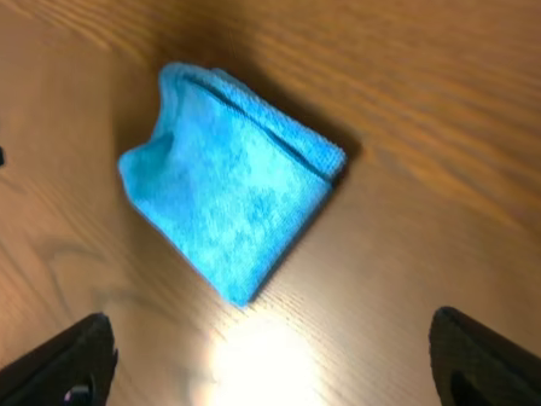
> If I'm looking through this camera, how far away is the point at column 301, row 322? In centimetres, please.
28.5
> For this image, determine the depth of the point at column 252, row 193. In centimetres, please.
28.5
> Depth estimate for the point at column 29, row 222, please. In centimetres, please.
41.7
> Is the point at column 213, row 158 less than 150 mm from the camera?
No
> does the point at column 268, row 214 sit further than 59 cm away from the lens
No
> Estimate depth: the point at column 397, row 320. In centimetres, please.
26.0
